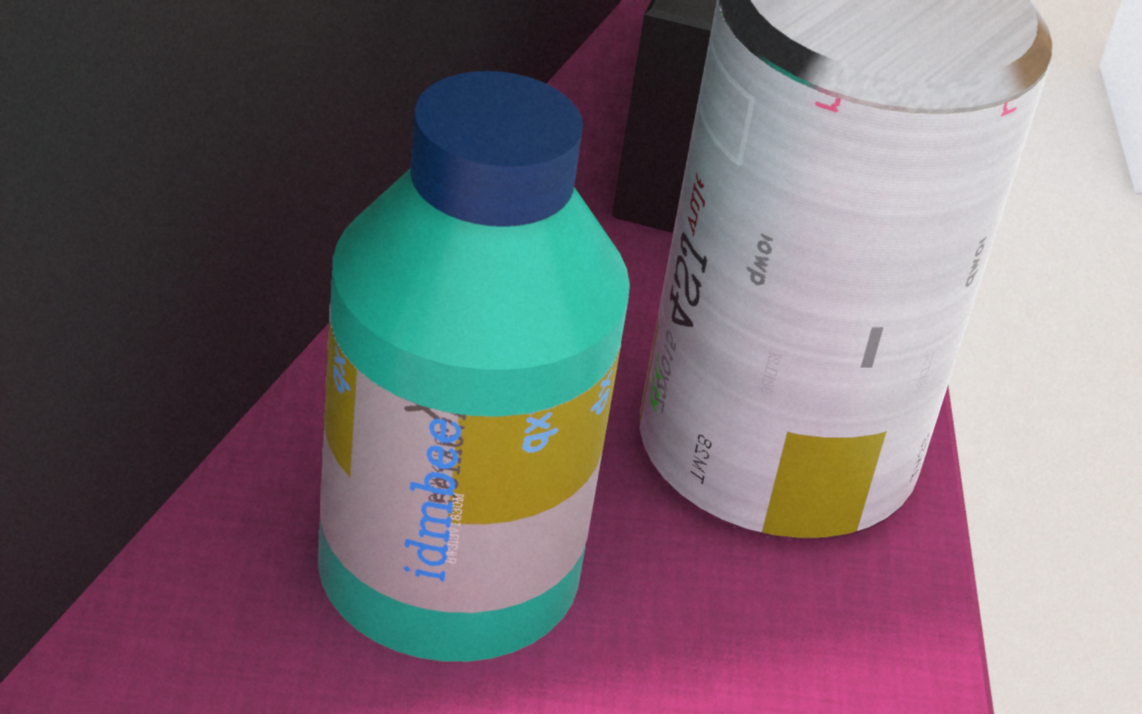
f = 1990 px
closer to camera (the spot at pixel x=1136, y=313 vs the can near x=831, y=250)	the can near x=831, y=250
deeper of the spot at pixel x=431, y=81 and the bottle near x=469, y=379	the spot at pixel x=431, y=81
camera-to-spot at pixel x=287, y=102 distance	418 millimetres
farther from viewpoint the spot at pixel x=312, y=355 vs the spot at pixel x=1017, y=597	the spot at pixel x=1017, y=597
